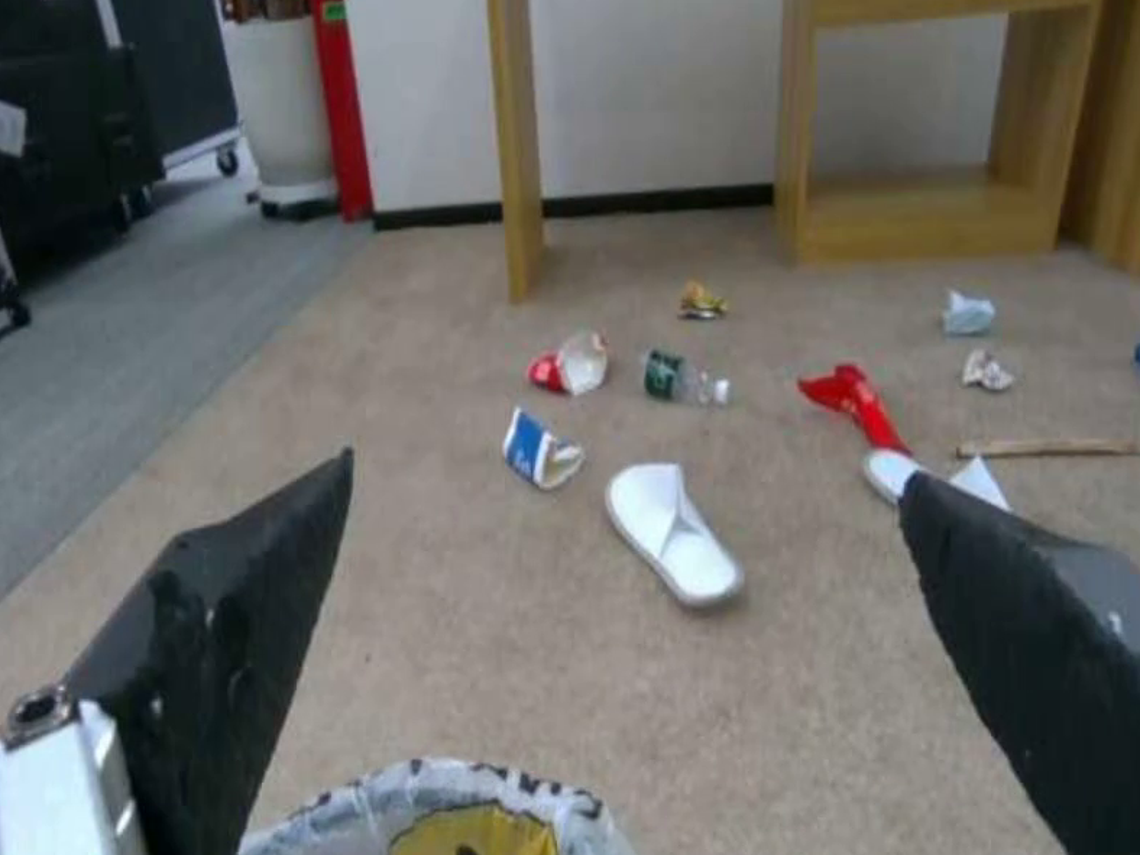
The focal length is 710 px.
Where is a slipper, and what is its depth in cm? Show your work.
Location: (654, 512)
Edges: (641, 555), (703, 518)
Apparent span = √((703 - 641)² + (555 - 518)²) = 72 px
Actual span ≈ 9.0 cm
Distance = focal length × actual span / apparent span = 710 × 9.0 / 72 = 88.8 cm
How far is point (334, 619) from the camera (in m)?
0.851
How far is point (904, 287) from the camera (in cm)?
149.3
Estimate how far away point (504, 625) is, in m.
0.819
